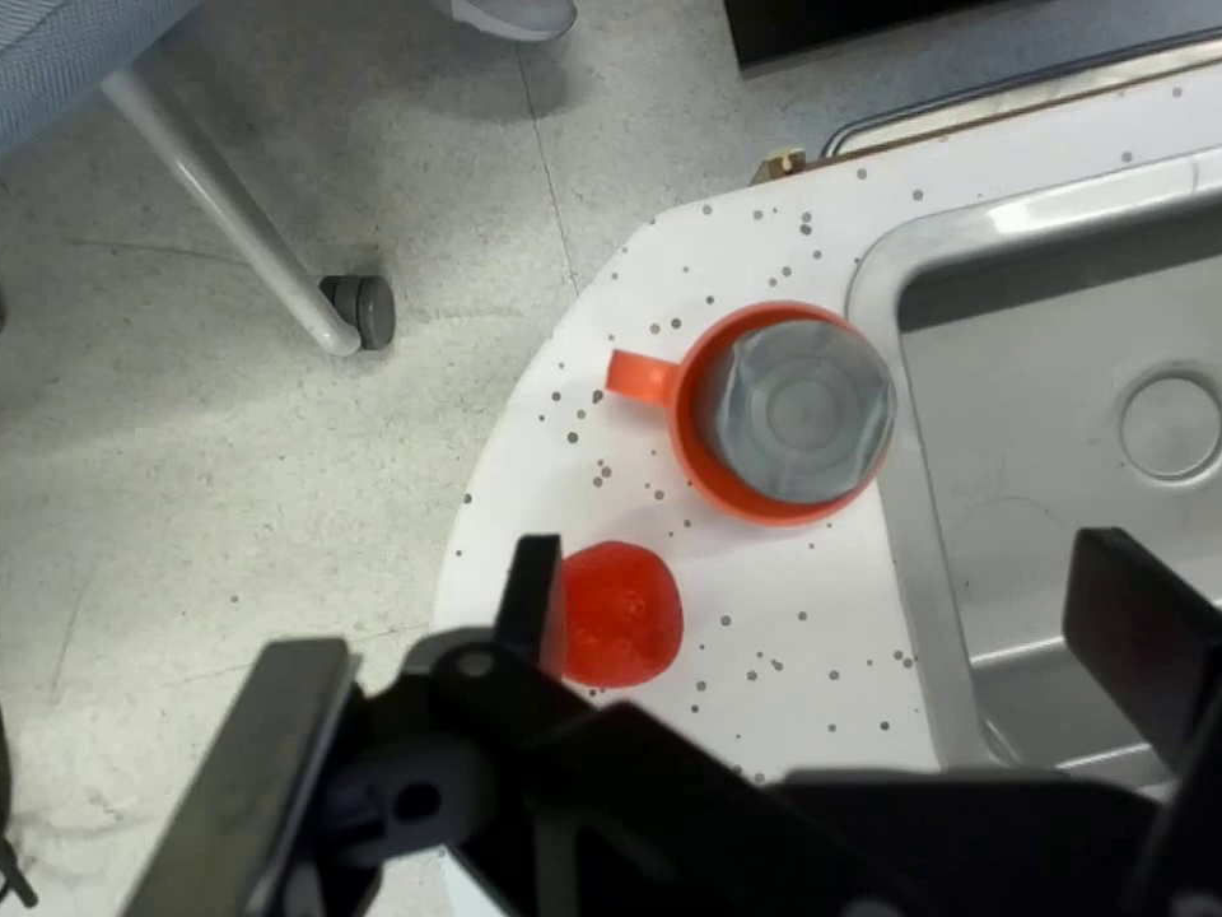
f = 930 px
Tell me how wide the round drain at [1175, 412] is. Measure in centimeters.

approximately 4 cm

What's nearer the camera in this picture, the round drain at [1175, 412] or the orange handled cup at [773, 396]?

the orange handled cup

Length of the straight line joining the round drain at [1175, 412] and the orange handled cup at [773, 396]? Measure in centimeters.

approximately 21 cm

